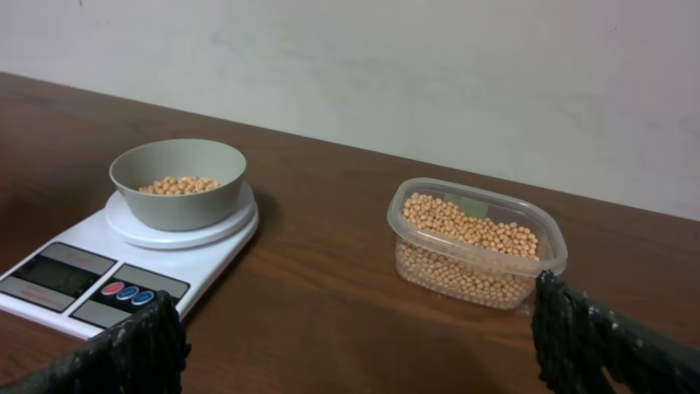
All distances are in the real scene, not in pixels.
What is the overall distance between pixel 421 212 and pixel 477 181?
0.852 feet

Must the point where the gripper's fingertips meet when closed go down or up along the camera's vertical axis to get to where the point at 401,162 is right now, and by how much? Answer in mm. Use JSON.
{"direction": "up", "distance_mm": 91}

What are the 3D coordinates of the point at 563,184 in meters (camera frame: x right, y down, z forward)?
(0.353, -0.018, 0.573)

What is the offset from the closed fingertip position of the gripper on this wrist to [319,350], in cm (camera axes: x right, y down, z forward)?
(-2.1, 8.7, 18.3)

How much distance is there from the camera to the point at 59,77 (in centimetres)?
73.6

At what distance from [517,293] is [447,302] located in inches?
2.46

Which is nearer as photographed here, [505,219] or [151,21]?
[505,219]

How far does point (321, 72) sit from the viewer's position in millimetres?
591

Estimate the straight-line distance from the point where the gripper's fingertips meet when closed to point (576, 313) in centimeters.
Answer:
5.4

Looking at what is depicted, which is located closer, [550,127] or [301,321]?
[301,321]

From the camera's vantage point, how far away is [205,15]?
0.599 m

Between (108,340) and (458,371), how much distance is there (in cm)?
26.6

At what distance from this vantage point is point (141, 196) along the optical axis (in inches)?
11.23

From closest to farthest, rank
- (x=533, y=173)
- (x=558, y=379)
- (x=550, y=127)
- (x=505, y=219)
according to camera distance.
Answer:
1. (x=558, y=379)
2. (x=505, y=219)
3. (x=550, y=127)
4. (x=533, y=173)

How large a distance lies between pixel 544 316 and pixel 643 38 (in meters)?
0.560

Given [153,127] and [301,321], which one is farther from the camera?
[153,127]

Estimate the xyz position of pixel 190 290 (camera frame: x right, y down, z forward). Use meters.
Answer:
(-0.126, 0.077, 0.286)

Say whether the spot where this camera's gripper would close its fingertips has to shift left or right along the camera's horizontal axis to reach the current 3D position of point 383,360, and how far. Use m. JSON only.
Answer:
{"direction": "right", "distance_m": 0.029}

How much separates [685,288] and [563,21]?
0.361 metres

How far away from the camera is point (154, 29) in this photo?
63.2 cm

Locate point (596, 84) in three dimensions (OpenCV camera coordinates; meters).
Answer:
(0.354, -0.157, 0.498)

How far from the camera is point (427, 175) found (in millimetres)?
571

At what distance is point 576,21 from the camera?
471 mm

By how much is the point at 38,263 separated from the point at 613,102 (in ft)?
2.293

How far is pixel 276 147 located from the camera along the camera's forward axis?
596mm

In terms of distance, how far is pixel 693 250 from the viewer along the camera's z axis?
1.555ft

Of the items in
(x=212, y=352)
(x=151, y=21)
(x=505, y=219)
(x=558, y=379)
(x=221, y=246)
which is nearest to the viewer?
(x=558, y=379)
